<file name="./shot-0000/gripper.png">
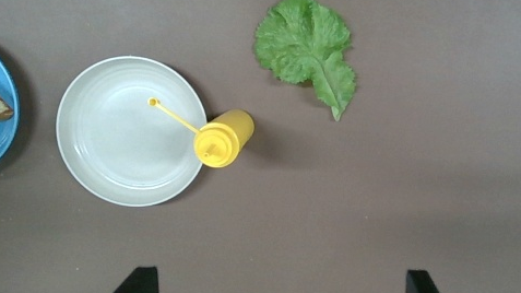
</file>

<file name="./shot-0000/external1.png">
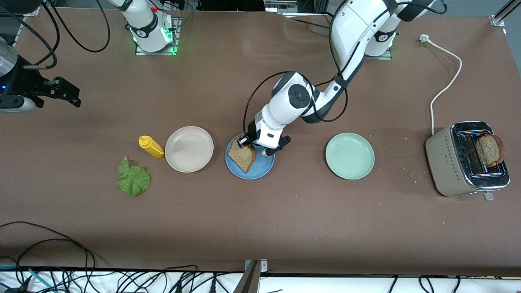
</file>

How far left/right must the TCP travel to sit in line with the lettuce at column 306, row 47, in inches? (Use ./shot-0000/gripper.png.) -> right: 0.2
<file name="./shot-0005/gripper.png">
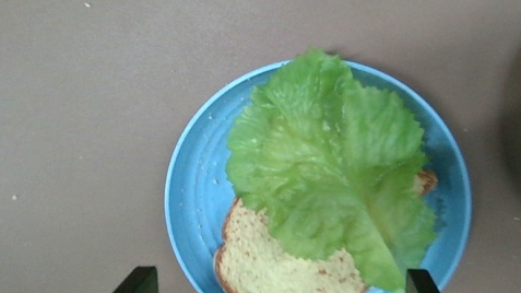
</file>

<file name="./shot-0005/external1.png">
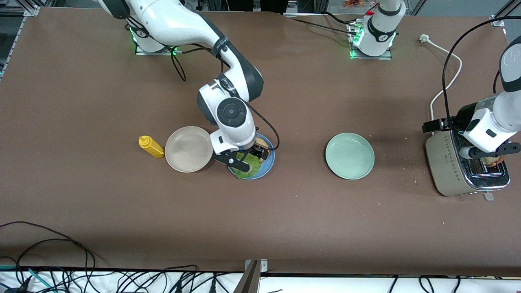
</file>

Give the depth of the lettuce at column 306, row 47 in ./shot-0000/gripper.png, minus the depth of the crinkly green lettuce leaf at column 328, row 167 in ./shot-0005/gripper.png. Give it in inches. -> 11.7
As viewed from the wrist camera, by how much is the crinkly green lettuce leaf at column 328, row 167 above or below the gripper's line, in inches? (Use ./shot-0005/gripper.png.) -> up: 0.9
